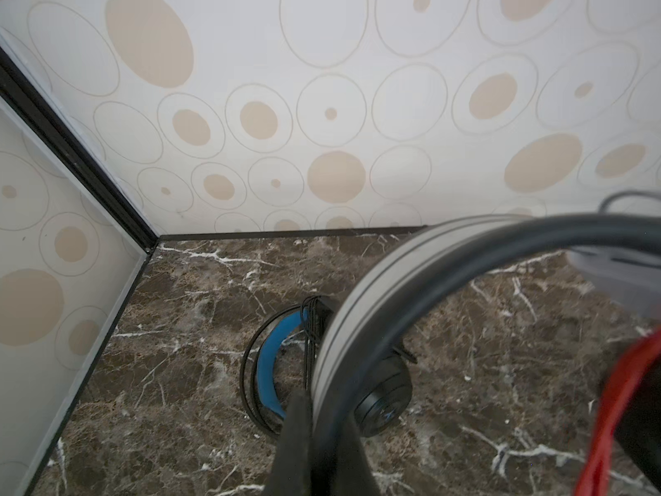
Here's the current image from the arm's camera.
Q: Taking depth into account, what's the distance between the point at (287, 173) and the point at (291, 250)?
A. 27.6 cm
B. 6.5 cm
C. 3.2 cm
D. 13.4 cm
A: D. 13.4 cm
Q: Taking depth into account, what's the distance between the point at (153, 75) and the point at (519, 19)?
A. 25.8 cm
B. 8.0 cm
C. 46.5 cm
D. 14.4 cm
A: C. 46.5 cm
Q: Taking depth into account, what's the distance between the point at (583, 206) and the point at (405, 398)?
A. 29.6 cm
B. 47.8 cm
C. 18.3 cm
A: B. 47.8 cm
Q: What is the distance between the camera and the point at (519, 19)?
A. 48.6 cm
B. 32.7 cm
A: B. 32.7 cm
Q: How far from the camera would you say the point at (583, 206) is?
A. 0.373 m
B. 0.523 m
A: B. 0.523 m
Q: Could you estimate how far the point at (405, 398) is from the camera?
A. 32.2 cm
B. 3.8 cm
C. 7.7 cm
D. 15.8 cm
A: A. 32.2 cm
